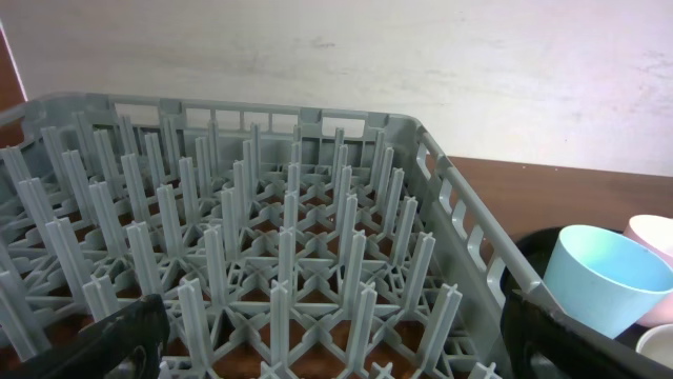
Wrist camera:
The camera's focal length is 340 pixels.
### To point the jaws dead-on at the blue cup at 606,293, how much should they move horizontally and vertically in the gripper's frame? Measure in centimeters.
right: 19.7, then down: 10.4

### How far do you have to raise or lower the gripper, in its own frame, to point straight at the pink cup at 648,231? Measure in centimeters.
down: 9.5

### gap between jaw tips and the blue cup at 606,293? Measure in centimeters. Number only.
25.2

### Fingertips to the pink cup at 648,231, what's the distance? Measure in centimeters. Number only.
35.1

